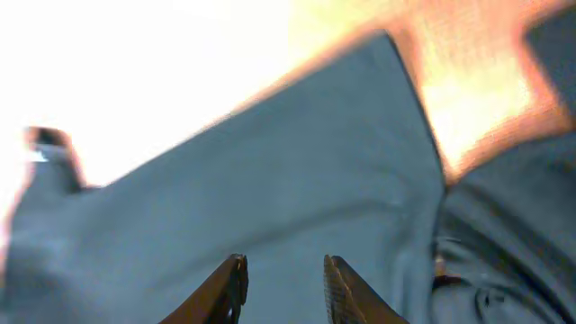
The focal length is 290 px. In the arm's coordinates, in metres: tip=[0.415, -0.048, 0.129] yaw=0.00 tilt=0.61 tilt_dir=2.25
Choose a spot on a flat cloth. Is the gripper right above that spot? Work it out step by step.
Flat cloth: pixel (269, 180)
Where the gripper would land: (358, 214)
Offset right in the image ≈ -0.074 m
Offset up in the image ≈ 0.023 m
Image right, in the arm's axes = (cos(yaw), sin(yaw)) = (cos(0.00), sin(0.00)) = (1.000, 0.000)
Image up, in the arm's axes = (-sin(yaw), cos(yaw)) = (0.000, 1.000)
Move = offset right · image right + offset up · image up = -0.074 · (1.000, 0.000) + 0.023 · (0.000, 1.000) = (-0.074, 0.023) m
Goal = tip + move = (0.415, -0.048) + (-0.074, 0.023) = (0.341, -0.025) m
Length of the move = √((-0.074)² + 0.023²) = 0.077 m
Lined up (within 0.02 m)? 0.077 ≥ 0.02, so no
